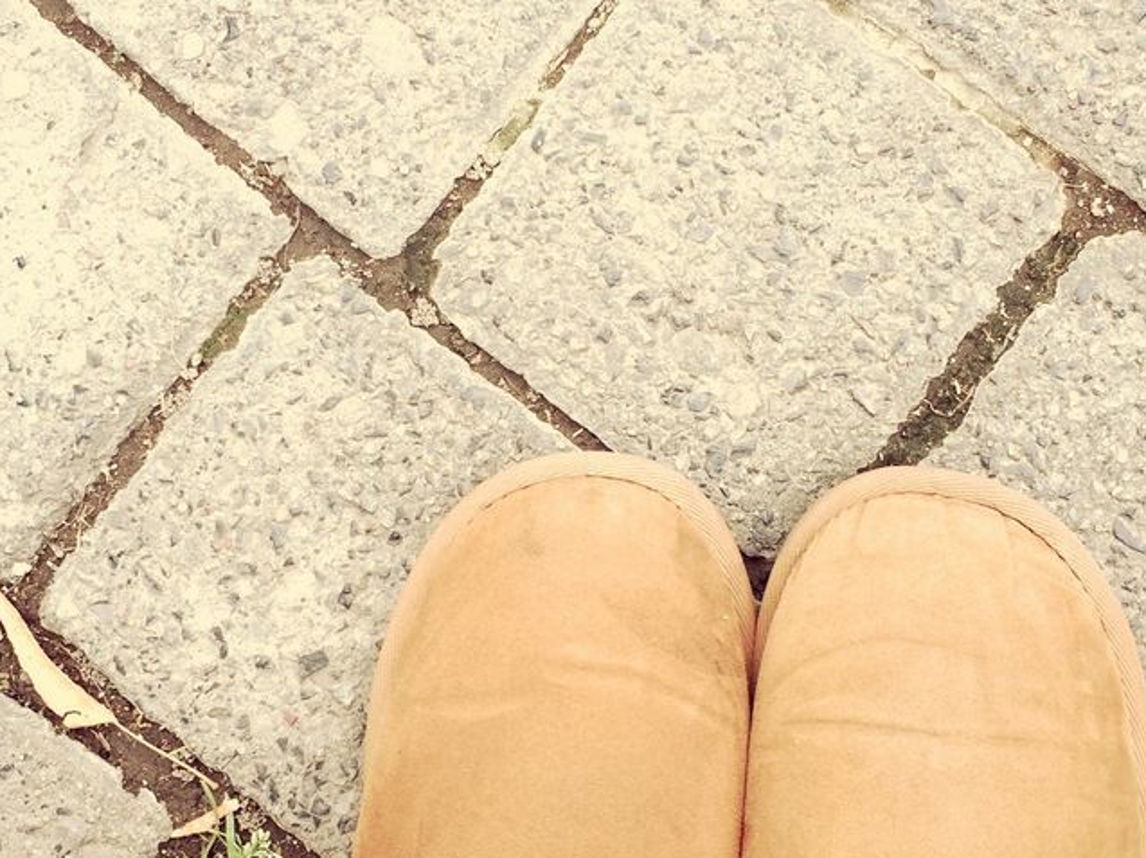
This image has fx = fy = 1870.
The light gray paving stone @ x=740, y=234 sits 57 centimetres from the camera.
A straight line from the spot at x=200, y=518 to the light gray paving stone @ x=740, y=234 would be 19 centimetres long.
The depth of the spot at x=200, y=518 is 57 centimetres.
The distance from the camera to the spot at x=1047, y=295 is 57 centimetres.
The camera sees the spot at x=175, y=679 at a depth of 57 centimetres.
